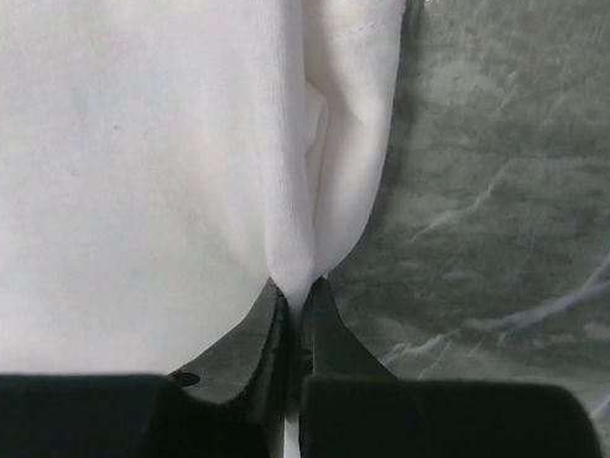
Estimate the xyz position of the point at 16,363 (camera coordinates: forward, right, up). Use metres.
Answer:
(0.222, -0.131, -0.061)

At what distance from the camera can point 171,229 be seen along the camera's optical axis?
16.2 cm

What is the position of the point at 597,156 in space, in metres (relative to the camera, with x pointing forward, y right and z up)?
(0.108, 0.066, 0.016)

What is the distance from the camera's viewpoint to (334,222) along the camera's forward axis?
133 mm

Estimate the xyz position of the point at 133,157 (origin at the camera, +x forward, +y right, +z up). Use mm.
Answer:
(156, -55, 23)

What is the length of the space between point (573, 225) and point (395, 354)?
6.6 centimetres

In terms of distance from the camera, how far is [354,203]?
131 millimetres

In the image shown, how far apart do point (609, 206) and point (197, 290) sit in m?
0.125

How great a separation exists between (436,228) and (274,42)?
0.207ft

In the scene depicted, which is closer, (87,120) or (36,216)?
(87,120)

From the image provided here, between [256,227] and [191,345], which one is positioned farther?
[191,345]

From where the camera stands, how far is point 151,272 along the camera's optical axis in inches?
6.84

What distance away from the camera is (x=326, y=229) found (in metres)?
0.135

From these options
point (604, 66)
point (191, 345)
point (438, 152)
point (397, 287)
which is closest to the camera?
point (604, 66)

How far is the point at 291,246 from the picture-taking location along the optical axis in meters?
0.135

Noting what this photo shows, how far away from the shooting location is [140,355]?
194 mm

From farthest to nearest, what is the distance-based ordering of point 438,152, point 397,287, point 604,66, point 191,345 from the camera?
point 191,345, point 397,287, point 438,152, point 604,66

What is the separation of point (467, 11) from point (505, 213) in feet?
0.160

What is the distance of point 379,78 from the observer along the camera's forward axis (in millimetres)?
117

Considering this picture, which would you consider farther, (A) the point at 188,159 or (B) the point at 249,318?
(A) the point at 188,159

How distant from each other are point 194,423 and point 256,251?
0.108m

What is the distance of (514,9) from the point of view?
10.3 cm

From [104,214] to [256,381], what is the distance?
118mm
